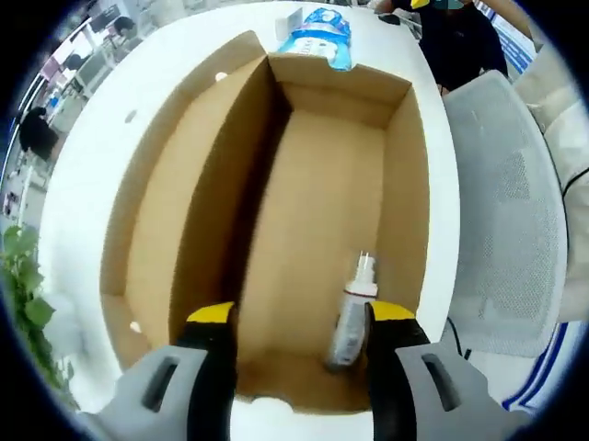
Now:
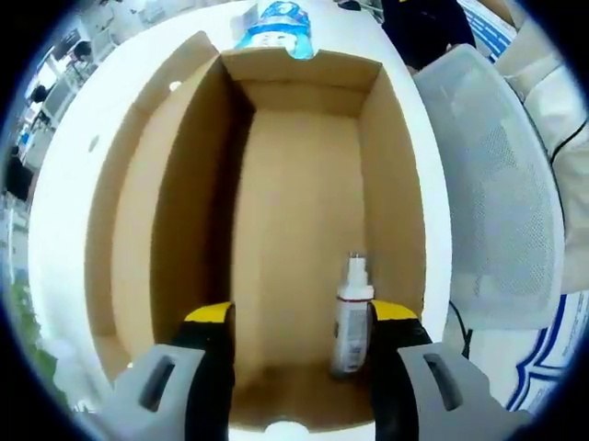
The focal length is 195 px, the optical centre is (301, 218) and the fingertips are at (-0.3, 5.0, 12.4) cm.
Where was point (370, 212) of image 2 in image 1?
[384, 219]
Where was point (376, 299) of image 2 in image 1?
[378, 298]
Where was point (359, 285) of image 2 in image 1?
[365, 281]
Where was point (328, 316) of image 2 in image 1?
[332, 308]
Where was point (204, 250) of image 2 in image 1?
[230, 235]
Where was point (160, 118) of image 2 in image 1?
[203, 105]
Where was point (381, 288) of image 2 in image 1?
[383, 289]
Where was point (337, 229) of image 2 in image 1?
[352, 229]
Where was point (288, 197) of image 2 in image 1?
[313, 195]
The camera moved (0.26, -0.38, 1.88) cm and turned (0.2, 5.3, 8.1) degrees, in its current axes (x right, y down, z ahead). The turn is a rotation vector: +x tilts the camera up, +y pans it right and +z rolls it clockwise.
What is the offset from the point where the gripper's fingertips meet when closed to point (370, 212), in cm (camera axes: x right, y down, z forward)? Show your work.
In image 1: (384, 219)
Lens distortion: small
Corrected for the turn = (384, 219) rotated by (-0.2, -5.3, -8.1) degrees = (363, 210)
Shift in x = 363 - 370 = -7 px, too small to triangulate
Depth by eye: about 17.6 cm
Right of the camera: about 6.5 cm
Down from the camera: about -0.6 cm
From the fingertips = (right, down, depth) - fingertips = (6.5, -0.6, 17.6) - (-0.3, 5.0, 12.4) = (6.8, -5.6, 5.2) cm
Would the fingertips close on that exact spot? no
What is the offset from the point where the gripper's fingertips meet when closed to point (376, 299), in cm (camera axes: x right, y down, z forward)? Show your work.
In image 1: (378, 298)
Lens distortion: significant, but it mostly cancels in the depth
Corrected for the turn = (378, 298) rotated by (-0.2, -5.3, -8.1) degrees = (368, 286)
Shift in y = 286 - 299 = -13 px
Pixels from centre = 286 - 218 = 68 px
Depth = (focal length * move down - pixels from centre * move ahead) / shift = (195 * (-0.38) - 68 * 1.88) / (-13) = (-74.1 - 127.84) / (-13) = -201.94 / (-13) = 15.5 cm
Right of the camera: about 6.8 cm
Down from the camera: about 7.3 cm
From the fingertips = (right, down, depth) - fingertips = (6.8, 7.3, 15.5) - (-0.3, 5.0, 12.4) = (7.1, 2.3, 3.1) cm
Would the fingertips close on that exact spot? no
